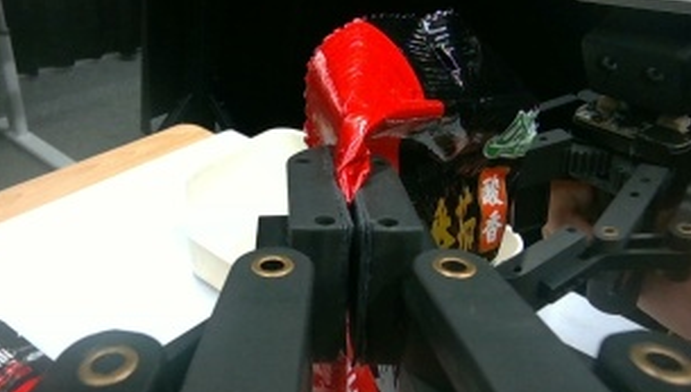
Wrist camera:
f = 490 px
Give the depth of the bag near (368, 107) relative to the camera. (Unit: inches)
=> 4.6
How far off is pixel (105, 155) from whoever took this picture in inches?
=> 22.2
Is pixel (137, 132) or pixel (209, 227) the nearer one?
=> pixel (209, 227)
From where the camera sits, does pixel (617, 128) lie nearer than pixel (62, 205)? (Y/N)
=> Y.
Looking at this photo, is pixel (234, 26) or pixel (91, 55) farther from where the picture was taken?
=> pixel (91, 55)
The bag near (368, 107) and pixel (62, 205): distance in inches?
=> 16.9
